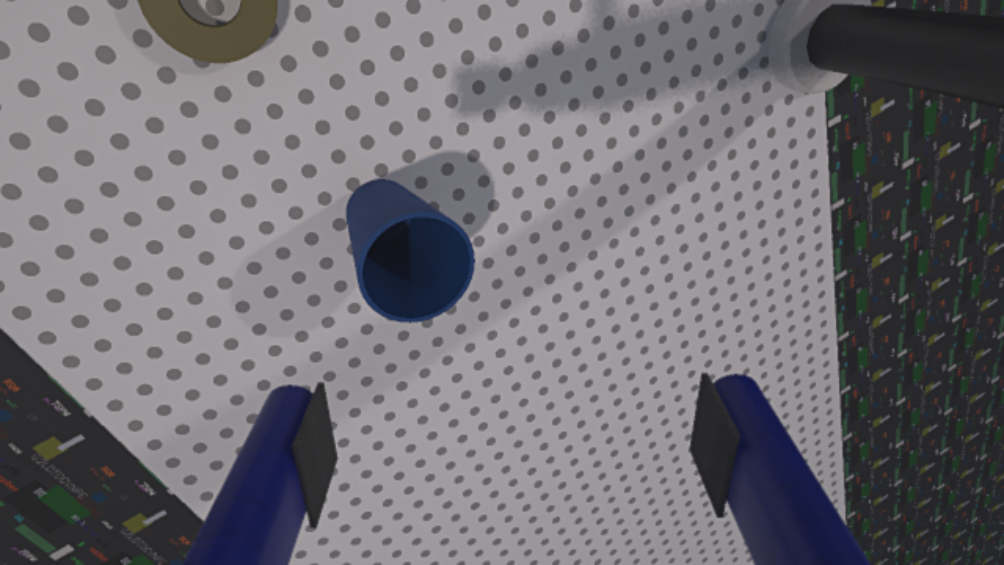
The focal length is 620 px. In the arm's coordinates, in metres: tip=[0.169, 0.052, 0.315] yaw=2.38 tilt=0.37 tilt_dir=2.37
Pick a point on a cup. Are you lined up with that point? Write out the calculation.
Cup: at (407, 253)
Spot straight below the gripper: (327, 132)
Error right in the picture ≈ 0.038 m
Error up in the picture ≈ -0.082 m
Picture right, in the arm's axes = (cos(yaw), sin(yaw)) = (cos(2.38), sin(2.38)) = (-0.724, 0.690)
Picture up, in the arm's axes = (-sin(yaw), cos(yaw)) = (-0.690, -0.724)
Move = error right × picture right + error up × picture up = 0.038 × (-0.724, 0.690) + (-0.082) × (-0.690, -0.724) = (0.029, 0.086) m
New position = tip + move = (0.169, 0.052) + (0.029, 0.086) = (0.198, 0.138) m
Length of the move = √(0.029² + 0.086²) = 0.091 m
Lined up (within 0.02 m)? 0.091 ≥ 0.02, so no
